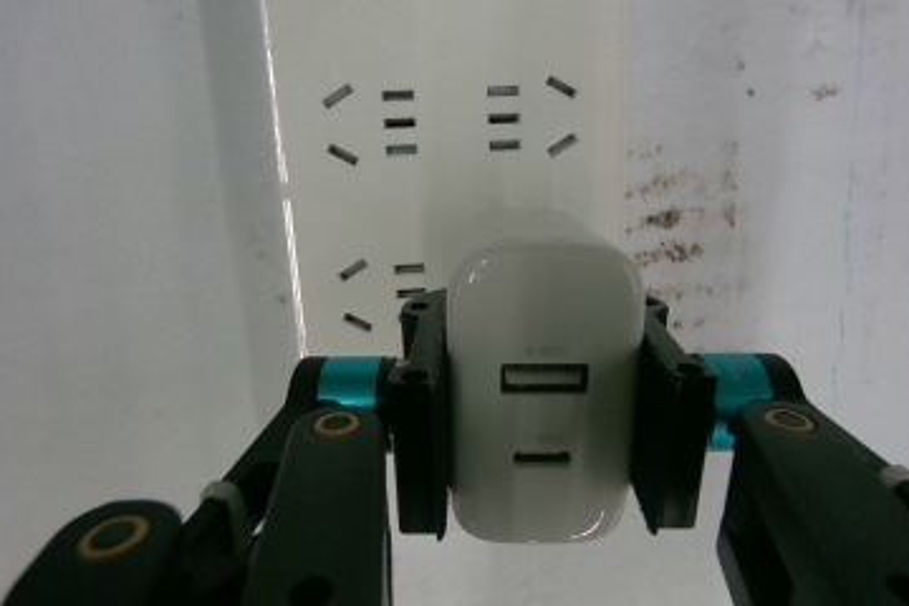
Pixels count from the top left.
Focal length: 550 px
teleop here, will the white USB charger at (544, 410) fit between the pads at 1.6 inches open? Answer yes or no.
Yes.
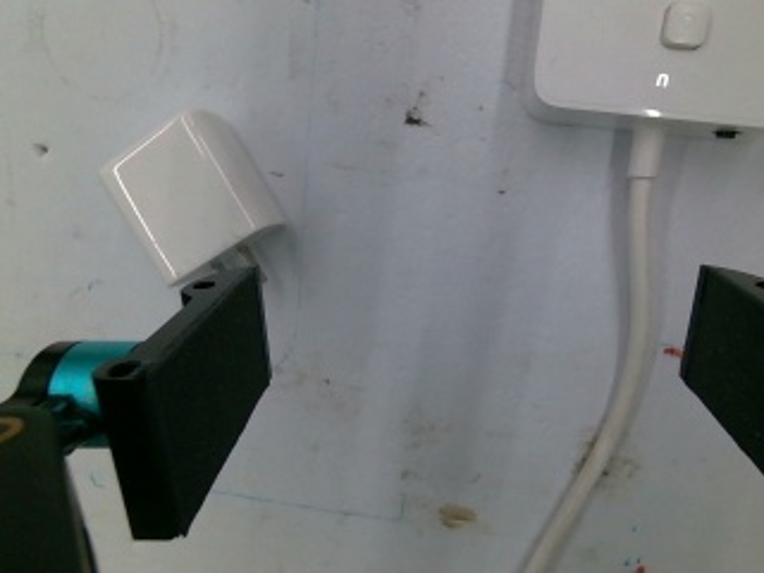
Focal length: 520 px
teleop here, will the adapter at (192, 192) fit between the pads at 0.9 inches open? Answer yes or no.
No.
